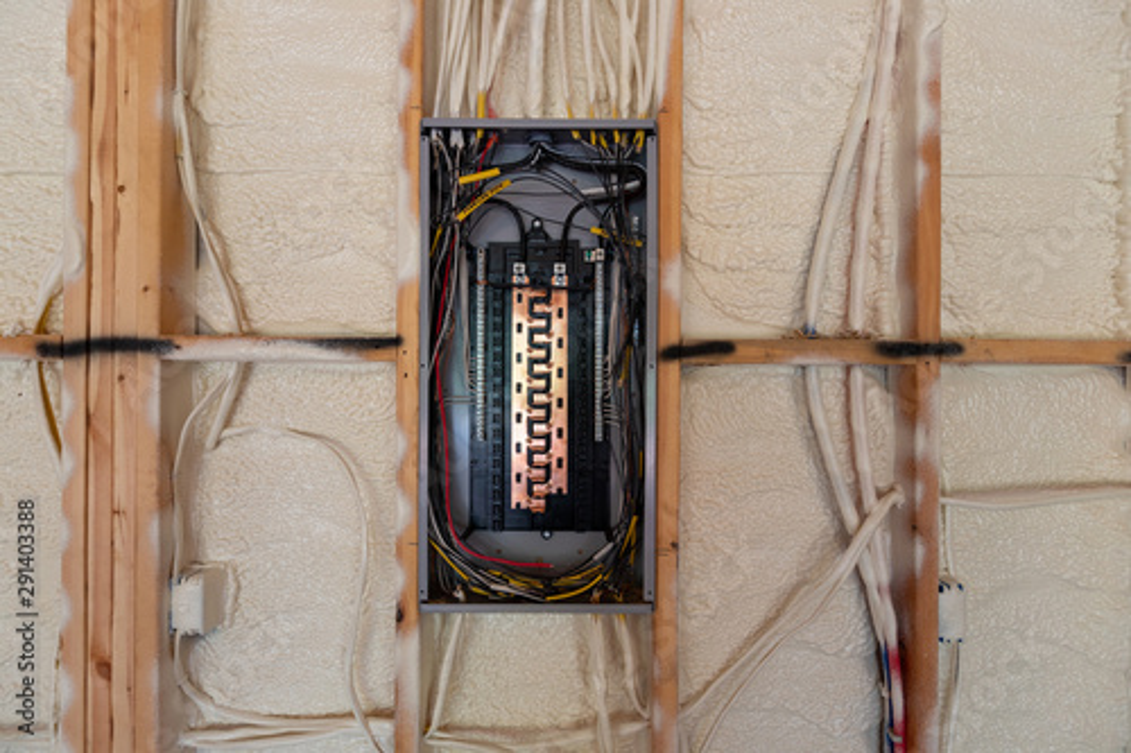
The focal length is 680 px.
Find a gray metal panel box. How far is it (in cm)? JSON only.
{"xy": [537, 365], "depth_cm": 109.2}
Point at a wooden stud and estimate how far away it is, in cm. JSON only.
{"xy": [919, 403], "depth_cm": 108.4}
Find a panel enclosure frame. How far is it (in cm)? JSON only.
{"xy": [648, 371], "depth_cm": 104.0}
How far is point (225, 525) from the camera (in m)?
1.14
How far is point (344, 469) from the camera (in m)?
1.13
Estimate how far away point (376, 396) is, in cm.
114.8
